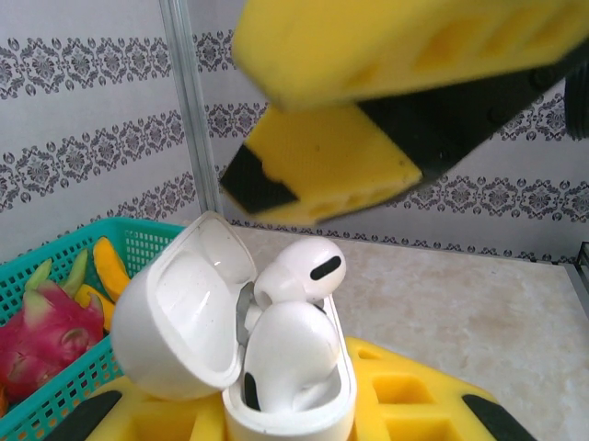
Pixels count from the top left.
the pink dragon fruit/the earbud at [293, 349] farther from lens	the pink dragon fruit
